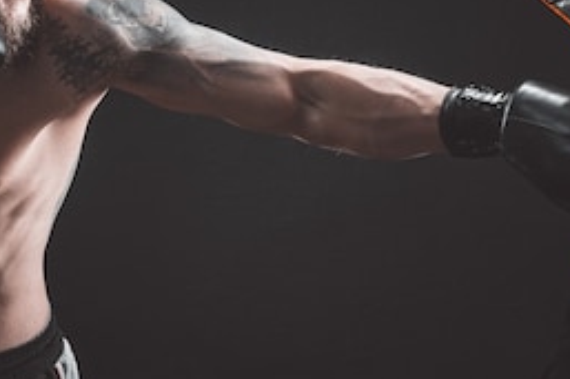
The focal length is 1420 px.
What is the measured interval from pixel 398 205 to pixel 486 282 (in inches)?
11.9

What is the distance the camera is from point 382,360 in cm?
371

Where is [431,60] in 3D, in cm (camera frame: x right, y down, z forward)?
(38, -33, 368)

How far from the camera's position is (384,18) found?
370 centimetres

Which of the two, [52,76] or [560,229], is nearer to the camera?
[52,76]

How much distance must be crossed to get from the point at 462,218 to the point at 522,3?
58cm

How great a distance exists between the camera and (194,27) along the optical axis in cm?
241

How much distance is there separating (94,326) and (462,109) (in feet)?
6.18

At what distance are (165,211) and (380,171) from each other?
0.58 metres

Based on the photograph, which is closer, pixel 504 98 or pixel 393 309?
pixel 504 98

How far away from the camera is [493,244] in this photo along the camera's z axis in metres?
3.67

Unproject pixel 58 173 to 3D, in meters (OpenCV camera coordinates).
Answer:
(-0.37, -0.03, 2.37)

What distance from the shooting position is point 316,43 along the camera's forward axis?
3.72 meters

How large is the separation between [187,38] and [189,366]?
1564 millimetres

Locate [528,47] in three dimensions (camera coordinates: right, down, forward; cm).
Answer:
(63, -37, 364)

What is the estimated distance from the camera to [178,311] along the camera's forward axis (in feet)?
12.4

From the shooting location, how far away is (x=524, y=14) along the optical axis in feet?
12.0

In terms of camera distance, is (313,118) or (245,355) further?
(245,355)

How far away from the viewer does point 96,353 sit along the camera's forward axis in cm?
379

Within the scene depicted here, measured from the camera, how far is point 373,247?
3714 mm

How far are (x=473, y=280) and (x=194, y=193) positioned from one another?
77cm
